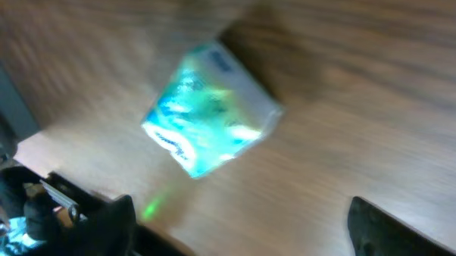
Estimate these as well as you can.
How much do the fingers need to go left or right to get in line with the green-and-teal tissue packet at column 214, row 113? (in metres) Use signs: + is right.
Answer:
-0.012
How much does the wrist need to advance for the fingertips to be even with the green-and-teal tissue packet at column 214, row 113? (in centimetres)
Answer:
3.2
